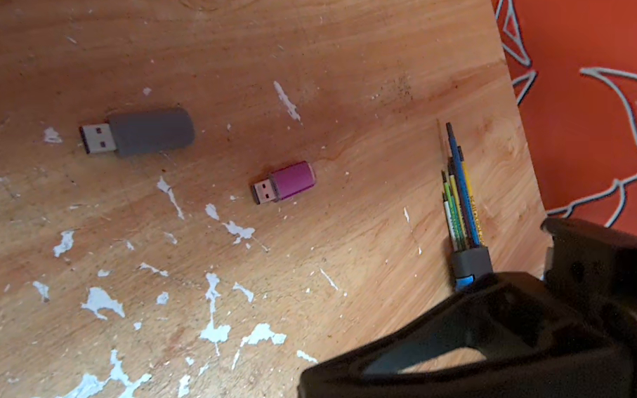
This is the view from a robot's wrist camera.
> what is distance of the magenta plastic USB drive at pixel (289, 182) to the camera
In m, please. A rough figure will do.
0.30 m
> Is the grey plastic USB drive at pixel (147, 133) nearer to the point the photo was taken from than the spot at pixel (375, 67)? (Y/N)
Y
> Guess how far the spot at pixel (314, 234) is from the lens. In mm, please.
320 mm
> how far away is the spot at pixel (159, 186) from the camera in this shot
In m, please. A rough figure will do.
0.26 m
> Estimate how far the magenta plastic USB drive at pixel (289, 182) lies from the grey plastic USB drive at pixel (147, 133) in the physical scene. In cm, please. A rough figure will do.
9 cm
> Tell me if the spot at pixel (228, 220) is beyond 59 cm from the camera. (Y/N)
N
